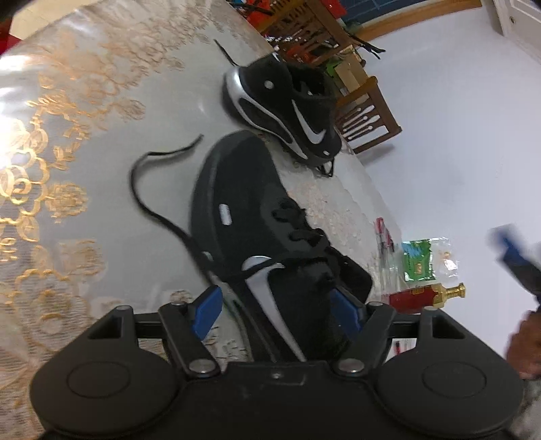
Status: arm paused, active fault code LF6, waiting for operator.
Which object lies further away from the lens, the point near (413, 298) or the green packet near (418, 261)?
The green packet is further away.
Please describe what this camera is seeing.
Two black shoes with pale stripes and loose laces lie on a surface covered with a shiny, gold-patterned cloth. Wooden furniture, a green packet and a red and gold object are visible farther away. A dark gripper shows along the bottom, and there is a blurry hand at the right edge.
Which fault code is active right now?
The active fault code is LF6.
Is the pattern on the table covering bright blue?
No, the pattern is gold.
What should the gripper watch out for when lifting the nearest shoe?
Don't snag its loose lace.
